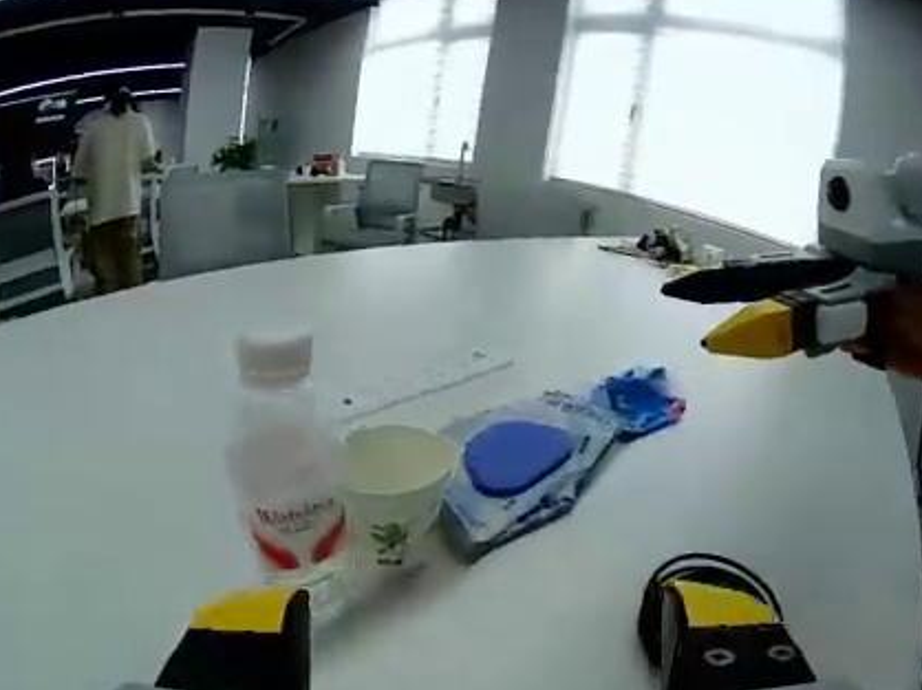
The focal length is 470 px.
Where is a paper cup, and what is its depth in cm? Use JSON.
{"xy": [395, 464], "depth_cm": 26.3}
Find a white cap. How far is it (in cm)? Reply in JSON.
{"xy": [267, 358], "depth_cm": 16.2}
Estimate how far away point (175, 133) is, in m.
4.202
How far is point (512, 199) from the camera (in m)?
2.958
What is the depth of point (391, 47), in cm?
336.1
